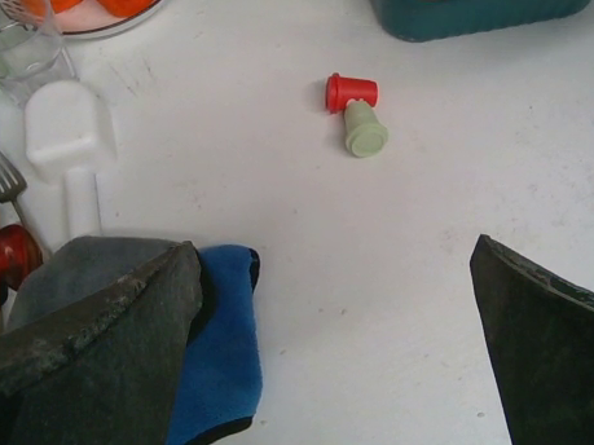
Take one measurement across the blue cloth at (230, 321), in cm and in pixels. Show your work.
Real size ~ 13.6 cm
Opposite edges: (208, 444), (245, 247)
Size in pixels = sqrt((245 - 208)**2 + (444 - 247)**2) = 200 px
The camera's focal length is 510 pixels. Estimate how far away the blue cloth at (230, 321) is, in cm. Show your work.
Depth = focal length * real size / size in pixels = 510 * 13.6 / 200 = 34.7 cm
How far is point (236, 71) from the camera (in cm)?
50.1
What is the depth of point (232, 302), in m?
0.360
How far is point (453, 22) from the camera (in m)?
0.482
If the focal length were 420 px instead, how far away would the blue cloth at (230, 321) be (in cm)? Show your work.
Depth = focal length * real size / size in pixels = 420 * 13.6 / 200 = 28.6 cm
